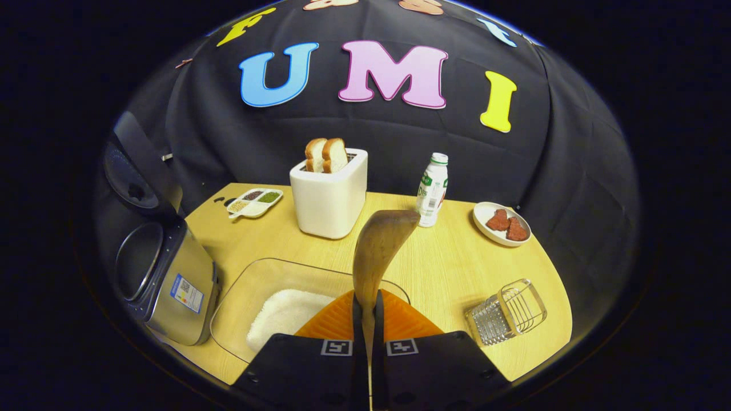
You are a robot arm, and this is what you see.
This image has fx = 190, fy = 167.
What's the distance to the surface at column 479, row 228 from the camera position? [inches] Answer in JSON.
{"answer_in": 16.5}

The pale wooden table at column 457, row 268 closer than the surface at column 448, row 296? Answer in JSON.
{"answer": false}

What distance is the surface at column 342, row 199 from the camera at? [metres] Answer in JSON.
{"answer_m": 0.350}

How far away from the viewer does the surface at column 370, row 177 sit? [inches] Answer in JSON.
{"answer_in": 26.0}

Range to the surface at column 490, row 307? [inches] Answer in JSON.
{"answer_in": 7.0}

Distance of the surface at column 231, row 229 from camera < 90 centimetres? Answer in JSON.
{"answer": true}

